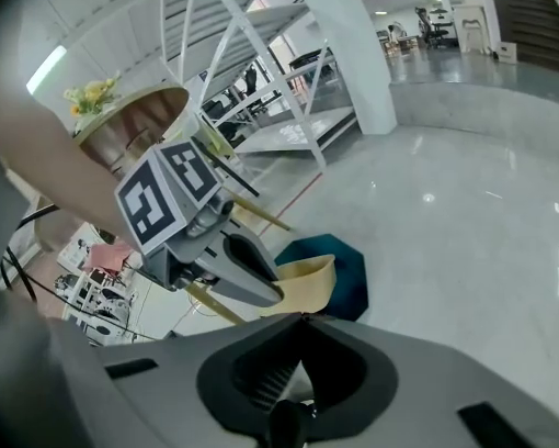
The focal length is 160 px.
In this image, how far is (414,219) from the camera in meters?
0.506

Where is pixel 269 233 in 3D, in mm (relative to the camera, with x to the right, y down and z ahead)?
(-60, 53, 949)

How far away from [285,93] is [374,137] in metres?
0.680

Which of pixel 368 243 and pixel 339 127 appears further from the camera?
pixel 339 127

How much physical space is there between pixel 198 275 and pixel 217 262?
22 mm

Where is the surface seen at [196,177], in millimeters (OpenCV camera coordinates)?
(-76, -42, 143)

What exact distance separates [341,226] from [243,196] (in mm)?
1057

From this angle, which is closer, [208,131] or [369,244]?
[369,244]

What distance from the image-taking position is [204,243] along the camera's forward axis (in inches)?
5.87

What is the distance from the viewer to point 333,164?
3.385 feet

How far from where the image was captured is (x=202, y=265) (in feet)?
0.449

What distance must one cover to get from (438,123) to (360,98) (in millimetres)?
550

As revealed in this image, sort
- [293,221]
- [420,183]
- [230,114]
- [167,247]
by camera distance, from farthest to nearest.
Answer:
[230,114]
[293,221]
[420,183]
[167,247]

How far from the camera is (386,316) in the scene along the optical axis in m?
0.386

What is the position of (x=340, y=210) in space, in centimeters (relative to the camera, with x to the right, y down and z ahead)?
(29.0, -6.7, 75.2)

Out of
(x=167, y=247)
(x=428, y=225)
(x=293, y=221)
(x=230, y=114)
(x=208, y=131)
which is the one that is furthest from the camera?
(x=230, y=114)

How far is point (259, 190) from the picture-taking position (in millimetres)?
1390

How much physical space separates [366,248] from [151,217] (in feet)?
2.049

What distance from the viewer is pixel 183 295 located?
0.997 m

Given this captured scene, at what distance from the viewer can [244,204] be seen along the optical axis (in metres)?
0.649

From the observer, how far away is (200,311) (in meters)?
0.824

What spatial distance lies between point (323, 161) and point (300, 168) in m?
0.229

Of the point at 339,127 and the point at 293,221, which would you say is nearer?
the point at 293,221
